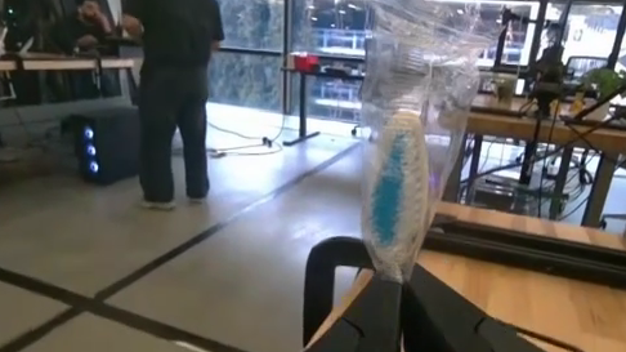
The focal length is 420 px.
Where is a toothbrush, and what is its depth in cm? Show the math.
Position in the image: (394, 206)
Edge pixels: (366, 195), (428, 195)
Span in the image = 428 - 366 = 62 px
True span ≈ 1.4 cm
Depth = focal length · true span / span in the image = 420 · 1.4 / 62 = 9.5 cm
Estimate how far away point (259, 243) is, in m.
2.37
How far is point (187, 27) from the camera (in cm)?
234.2
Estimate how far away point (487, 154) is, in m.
3.14
